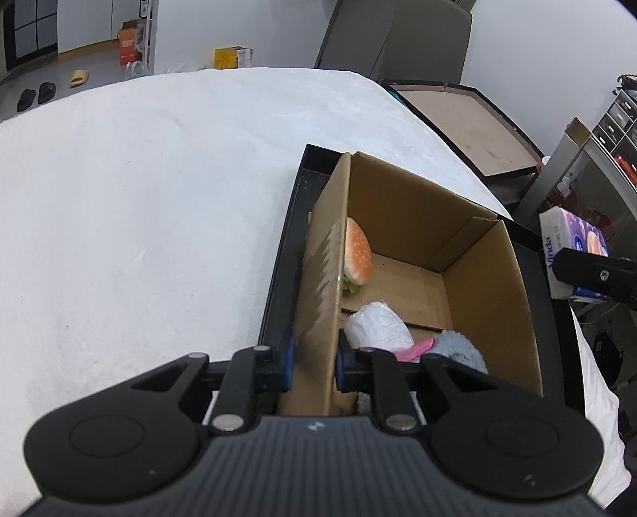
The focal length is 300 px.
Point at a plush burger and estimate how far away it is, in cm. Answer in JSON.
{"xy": [357, 256], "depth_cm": 21.3}
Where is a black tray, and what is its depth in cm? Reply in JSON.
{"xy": [278, 259], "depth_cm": 22.0}
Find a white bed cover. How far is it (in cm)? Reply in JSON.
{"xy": [139, 198], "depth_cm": 25.3}
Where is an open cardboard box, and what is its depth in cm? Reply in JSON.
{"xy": [489, 286], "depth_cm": 21.5}
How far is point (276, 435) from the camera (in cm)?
5.5
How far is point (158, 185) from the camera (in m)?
0.269
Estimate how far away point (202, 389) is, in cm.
8.2
